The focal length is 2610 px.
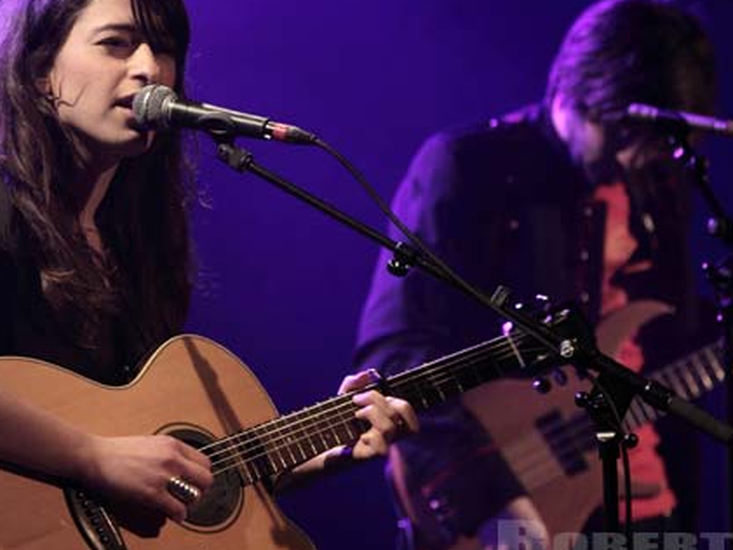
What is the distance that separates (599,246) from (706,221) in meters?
1.21

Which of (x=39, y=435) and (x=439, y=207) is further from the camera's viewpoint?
(x=439, y=207)

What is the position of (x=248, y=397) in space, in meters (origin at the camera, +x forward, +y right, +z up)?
(5.86, -0.27, -0.27)

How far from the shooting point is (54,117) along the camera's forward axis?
229 inches

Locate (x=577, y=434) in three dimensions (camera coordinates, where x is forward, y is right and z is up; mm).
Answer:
(8628, 695, -526)

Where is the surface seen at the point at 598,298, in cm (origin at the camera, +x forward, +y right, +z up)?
(887, 79, -8)

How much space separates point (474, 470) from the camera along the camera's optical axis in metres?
8.34

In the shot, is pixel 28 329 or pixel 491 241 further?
pixel 491 241

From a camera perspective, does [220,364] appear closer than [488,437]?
Yes

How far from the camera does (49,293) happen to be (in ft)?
18.0

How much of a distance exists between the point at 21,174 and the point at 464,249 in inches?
128

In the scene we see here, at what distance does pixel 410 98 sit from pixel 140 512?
4.60m

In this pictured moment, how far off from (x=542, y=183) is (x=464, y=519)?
4.43ft

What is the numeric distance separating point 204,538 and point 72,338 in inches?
20.7

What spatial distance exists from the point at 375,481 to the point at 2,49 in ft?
12.7

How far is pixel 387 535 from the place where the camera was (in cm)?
941

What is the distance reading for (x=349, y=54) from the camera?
9486 millimetres

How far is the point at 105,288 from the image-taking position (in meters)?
5.77

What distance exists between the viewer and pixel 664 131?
703 cm

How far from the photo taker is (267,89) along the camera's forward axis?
9.28m

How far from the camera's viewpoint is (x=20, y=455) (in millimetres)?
4966
